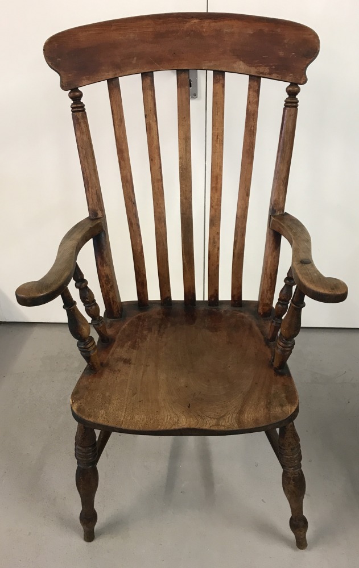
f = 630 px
The camera sees the wooden back slat at (185, 186) at a depth of 4.4 feet.
Along the camera's viewing axis, pixel (145, 474) is 5.0 feet out.
Seen from the camera, pixel (298, 186) lies at a depth of 5.8 feet.
Relative to the camera, pixel (120, 449) sits at a depth of 5.3 feet.
The picture puts pixel (47, 408) at a depth of 5.7 feet.
Pixel (298, 186) and the wooden back slat at (185, 186) are 1.7 feet apart.
